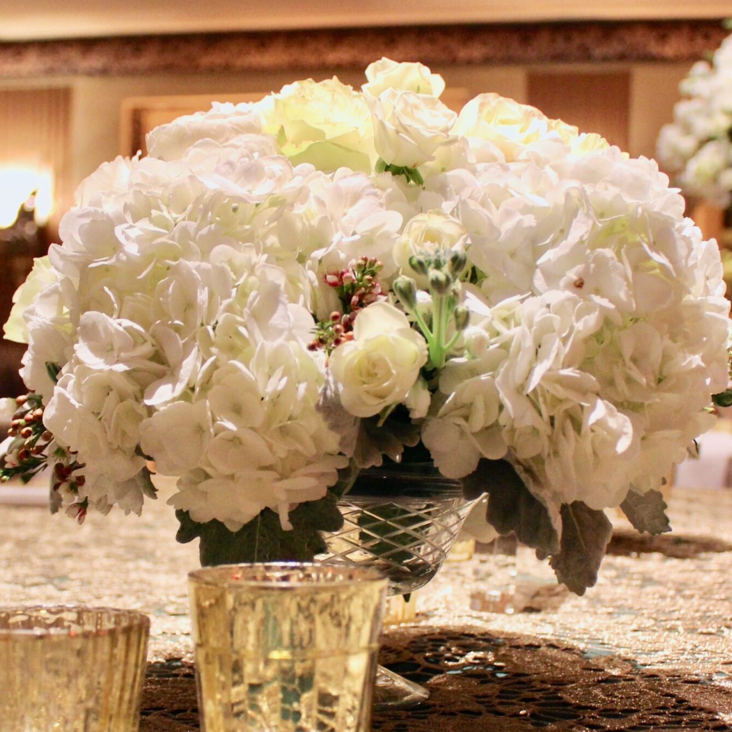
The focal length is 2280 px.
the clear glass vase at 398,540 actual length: 0.121 metres
